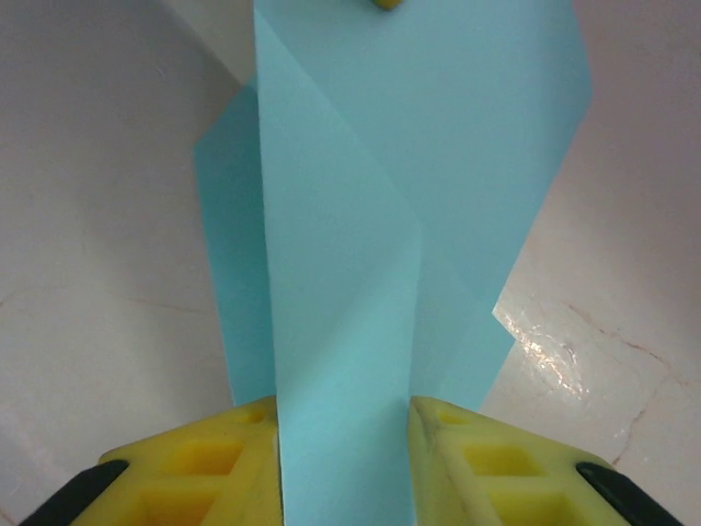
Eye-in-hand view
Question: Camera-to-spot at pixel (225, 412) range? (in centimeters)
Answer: 8.1 centimeters

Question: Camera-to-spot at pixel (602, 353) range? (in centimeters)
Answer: 12.9 centimeters

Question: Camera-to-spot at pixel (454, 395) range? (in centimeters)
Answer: 11.5 centimeters

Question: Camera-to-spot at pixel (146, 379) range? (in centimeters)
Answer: 10.4 centimeters

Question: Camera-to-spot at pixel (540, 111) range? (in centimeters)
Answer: 14.7 centimeters

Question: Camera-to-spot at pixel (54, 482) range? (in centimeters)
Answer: 9.5 centimeters

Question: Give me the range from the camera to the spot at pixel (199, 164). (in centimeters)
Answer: 12.2 centimeters

